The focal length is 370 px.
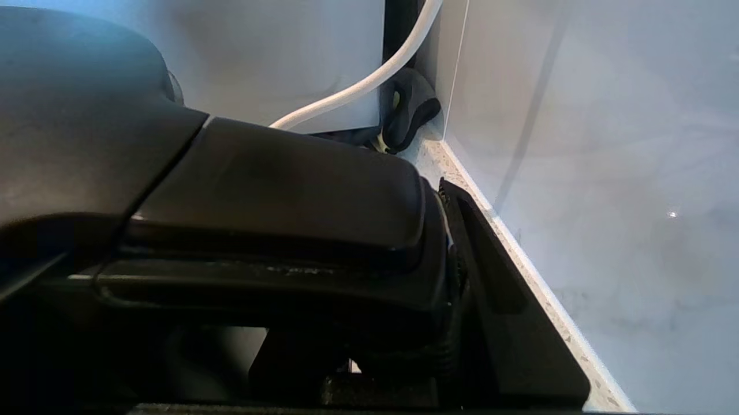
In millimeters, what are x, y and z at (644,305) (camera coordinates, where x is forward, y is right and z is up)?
(175, 128, -46)

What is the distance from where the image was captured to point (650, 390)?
177mm

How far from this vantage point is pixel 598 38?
0.173 meters

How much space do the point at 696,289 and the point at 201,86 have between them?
1.074 ft

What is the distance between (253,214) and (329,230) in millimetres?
13

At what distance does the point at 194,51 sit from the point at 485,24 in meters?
0.211

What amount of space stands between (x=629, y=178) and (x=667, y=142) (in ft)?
0.079

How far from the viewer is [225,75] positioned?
29.0 cm

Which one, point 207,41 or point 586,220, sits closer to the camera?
point 586,220

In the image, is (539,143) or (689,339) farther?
(539,143)

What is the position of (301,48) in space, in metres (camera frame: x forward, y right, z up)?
(0.297, -0.058, 0.129)

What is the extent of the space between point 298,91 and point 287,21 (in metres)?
0.057

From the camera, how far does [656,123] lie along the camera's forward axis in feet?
0.509

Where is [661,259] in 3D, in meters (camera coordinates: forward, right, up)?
(0.163, 0.128, -0.023)

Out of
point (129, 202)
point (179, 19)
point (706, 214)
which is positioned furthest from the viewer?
point (179, 19)

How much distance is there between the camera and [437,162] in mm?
348

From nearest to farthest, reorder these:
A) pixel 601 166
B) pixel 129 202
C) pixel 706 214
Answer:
1. pixel 129 202
2. pixel 706 214
3. pixel 601 166

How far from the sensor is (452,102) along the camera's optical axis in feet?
1.076

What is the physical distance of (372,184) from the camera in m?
0.074

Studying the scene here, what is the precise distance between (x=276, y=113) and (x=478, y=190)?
0.610ft

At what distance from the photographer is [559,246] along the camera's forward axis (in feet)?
0.737

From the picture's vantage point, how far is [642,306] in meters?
0.176

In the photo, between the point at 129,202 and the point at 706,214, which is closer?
the point at 129,202
